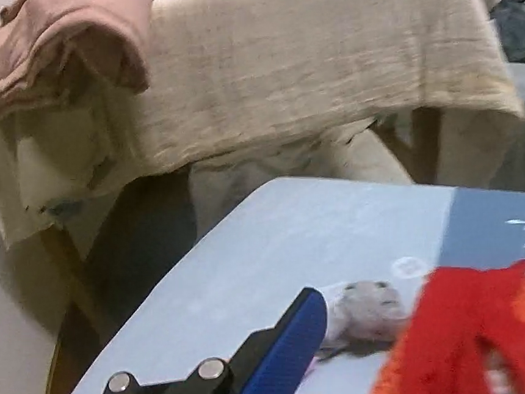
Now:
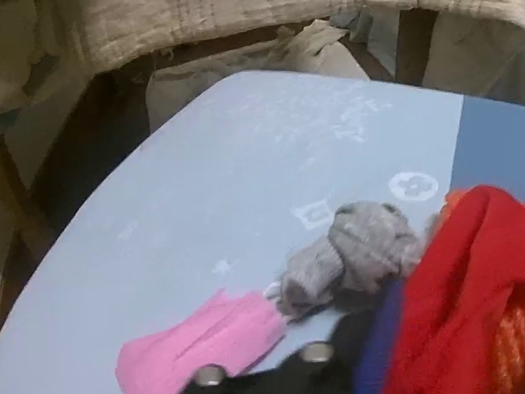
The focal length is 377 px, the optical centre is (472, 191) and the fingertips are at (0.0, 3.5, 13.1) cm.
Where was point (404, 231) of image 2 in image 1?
[389, 299]
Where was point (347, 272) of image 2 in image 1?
[351, 326]
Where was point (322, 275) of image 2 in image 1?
[335, 328]
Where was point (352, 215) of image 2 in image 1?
[355, 290]
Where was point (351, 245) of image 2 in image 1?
[354, 308]
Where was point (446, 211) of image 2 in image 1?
[424, 285]
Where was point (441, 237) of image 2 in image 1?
[421, 304]
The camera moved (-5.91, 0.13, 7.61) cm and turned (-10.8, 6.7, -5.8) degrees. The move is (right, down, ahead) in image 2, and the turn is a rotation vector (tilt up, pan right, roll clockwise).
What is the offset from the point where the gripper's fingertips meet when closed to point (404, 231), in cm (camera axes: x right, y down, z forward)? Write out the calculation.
Match in image 1: (389, 299)
Lens distortion: too large to triangulate
Depth by eye ≈ 16.9 cm
Right of the camera = (x - centre x) * depth / focal length = (404 - 472) * 16.9 / 377 = -3.0 cm
Down from the camera = (y - centre y) * depth / focal length = (231 - 191) * 16.9 / 377 = 1.8 cm
From the fingertips = (right, down, depth) - fingertips = (-3.0, 1.8, 16.9) - (0.0, 3.5, 13.1) = (-3.0, -1.7, 3.8) cm
Would closing now pinch that exact spot? no
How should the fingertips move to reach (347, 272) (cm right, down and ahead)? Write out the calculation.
Match in image 1: (351, 326)
Lens distortion: too large to triangulate
Depth by eye ≈ 15.0 cm
Right of the camera ≈ -5.3 cm
Down from the camera ≈ 3.4 cm
From the fingertips = (right, down, depth) - fingertips = (-5.3, 3.4, 15.0) - (0.0, 3.5, 13.1) = (-5.3, -0.1, 1.9) cm
Would closing now pinch that exact spot? no
